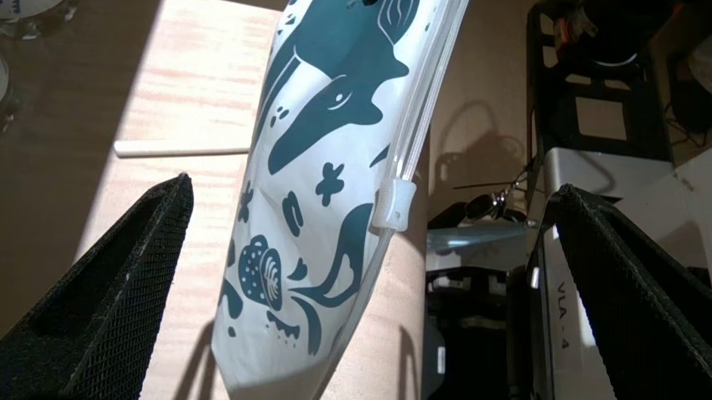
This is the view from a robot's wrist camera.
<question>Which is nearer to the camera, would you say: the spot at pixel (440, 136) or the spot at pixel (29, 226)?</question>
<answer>The spot at pixel (29, 226)</answer>
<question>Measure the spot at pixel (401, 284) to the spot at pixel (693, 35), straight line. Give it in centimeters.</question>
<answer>159.0 centimeters</answer>
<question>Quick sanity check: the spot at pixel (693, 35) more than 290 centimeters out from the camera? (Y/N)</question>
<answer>N</answer>
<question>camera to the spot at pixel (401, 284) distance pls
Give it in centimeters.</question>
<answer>30.2 centimeters</answer>
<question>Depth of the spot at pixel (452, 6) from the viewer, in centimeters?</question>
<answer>13.2 centimeters</answer>
